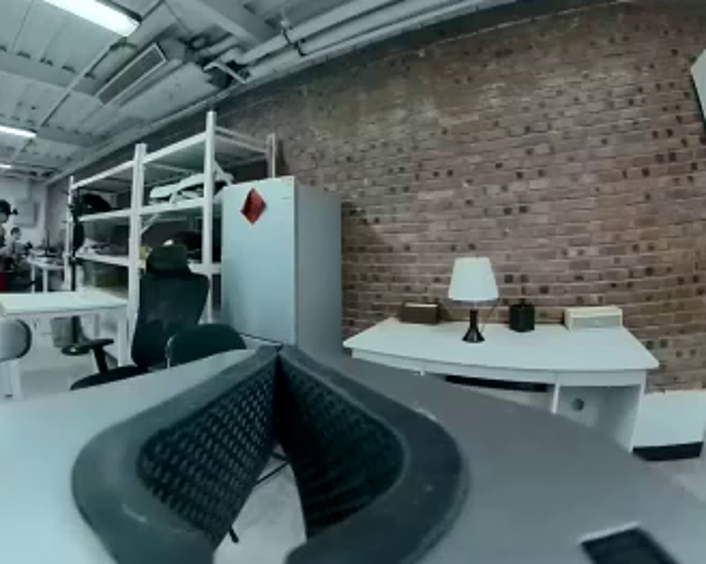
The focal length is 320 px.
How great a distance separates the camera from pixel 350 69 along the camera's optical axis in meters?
1.967

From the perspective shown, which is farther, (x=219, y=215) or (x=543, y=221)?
(x=219, y=215)

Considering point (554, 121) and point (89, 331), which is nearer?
point (554, 121)

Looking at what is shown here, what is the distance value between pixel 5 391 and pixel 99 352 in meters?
1.161

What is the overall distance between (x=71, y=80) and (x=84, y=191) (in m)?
1.505

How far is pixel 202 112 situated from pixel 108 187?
1.579 metres

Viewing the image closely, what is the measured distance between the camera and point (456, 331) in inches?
67.03

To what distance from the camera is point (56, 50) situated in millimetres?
1622

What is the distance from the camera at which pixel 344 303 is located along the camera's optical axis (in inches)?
86.45

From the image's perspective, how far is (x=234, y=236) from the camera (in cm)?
173.1

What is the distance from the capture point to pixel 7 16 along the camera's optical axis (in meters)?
1.008

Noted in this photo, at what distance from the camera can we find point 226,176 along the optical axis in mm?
1874

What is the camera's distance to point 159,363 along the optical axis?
1636 millimetres

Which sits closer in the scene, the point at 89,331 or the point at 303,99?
the point at 303,99

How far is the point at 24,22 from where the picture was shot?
115.2 centimetres

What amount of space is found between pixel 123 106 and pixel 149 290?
2259 millimetres

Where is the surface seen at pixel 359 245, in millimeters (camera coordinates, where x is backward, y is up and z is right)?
(-2108, 230, 45)

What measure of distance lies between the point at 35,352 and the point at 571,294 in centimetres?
438.7

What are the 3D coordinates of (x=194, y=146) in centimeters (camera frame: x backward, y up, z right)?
(-183.3, 87.1, -104.5)

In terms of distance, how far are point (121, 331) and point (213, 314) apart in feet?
3.032

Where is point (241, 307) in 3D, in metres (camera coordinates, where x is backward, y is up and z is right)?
(-1.759, -0.161, -0.608)
